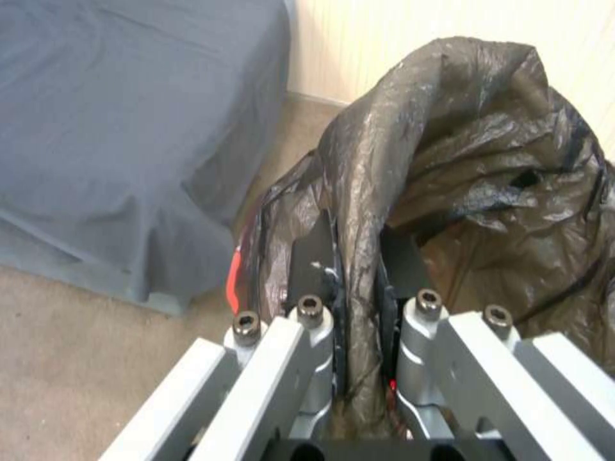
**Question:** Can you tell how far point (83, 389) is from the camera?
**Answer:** 54.3 cm.

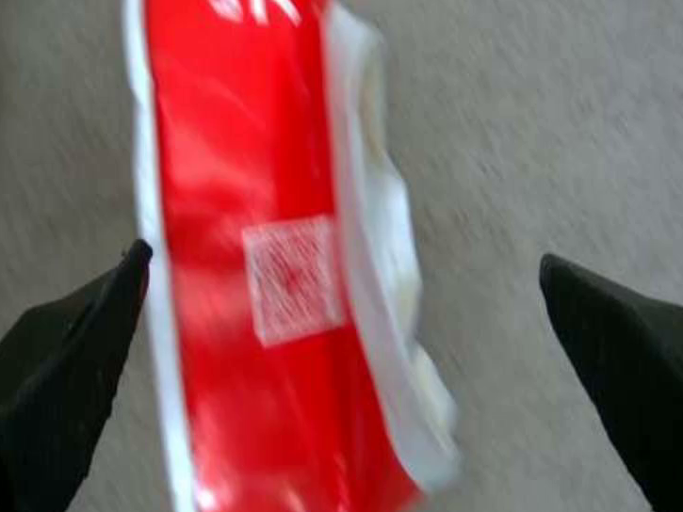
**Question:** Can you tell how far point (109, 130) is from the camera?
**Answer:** 14.7 cm.

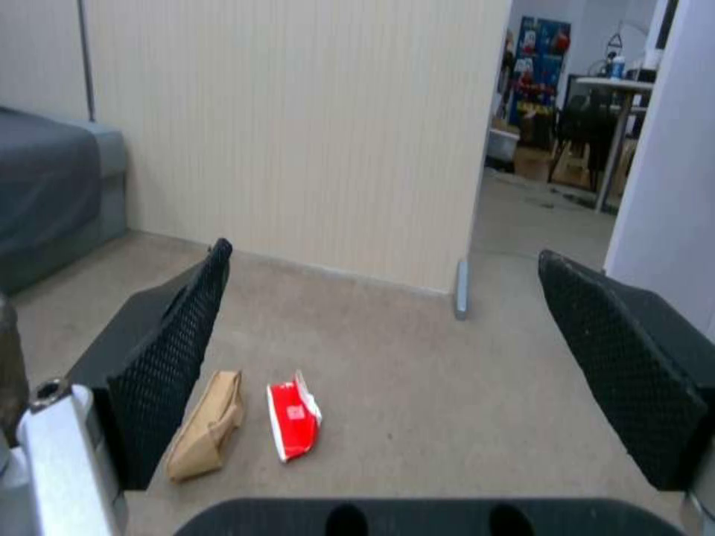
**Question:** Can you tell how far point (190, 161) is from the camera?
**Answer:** 127.6 cm.

